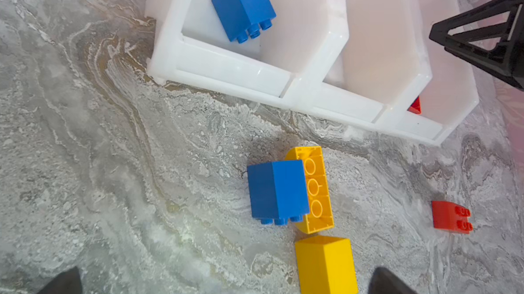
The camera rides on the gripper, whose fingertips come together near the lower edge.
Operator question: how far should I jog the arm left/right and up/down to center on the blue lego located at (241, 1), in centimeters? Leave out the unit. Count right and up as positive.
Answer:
[1.3, 5.7]
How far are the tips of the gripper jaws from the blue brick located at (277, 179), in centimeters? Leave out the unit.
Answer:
12.7
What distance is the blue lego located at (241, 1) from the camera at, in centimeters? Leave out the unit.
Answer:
23.3
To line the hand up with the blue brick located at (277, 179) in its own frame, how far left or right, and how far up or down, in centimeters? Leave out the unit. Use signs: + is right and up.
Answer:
[3.8, -4.9]
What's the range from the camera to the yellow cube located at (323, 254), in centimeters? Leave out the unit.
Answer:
22.5
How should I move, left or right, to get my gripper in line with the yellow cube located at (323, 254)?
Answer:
right
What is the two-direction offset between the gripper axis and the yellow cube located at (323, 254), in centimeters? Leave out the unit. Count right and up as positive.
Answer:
[7.5, -10.2]
